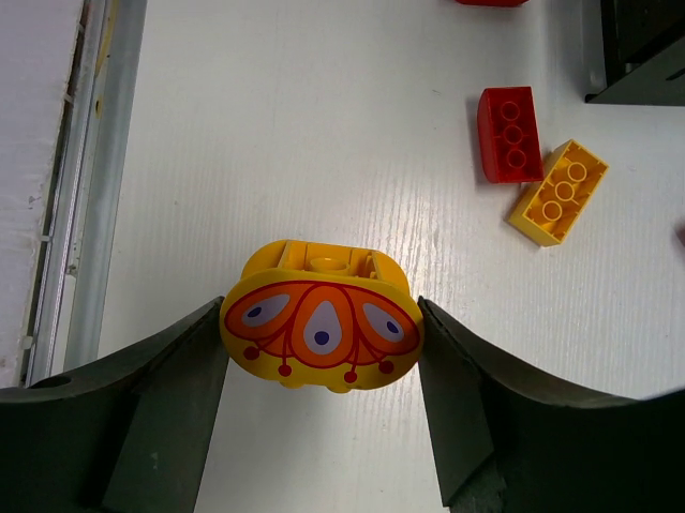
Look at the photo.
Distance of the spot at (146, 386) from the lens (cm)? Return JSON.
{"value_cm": 8.2}
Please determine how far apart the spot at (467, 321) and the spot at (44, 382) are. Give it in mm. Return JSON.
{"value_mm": 247}
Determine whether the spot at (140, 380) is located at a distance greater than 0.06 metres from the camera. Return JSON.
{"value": true}
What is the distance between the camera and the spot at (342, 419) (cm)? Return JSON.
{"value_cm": 26.6}
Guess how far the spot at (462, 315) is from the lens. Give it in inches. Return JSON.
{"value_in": 11.0}
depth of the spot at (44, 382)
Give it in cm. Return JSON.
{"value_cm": 7.6}
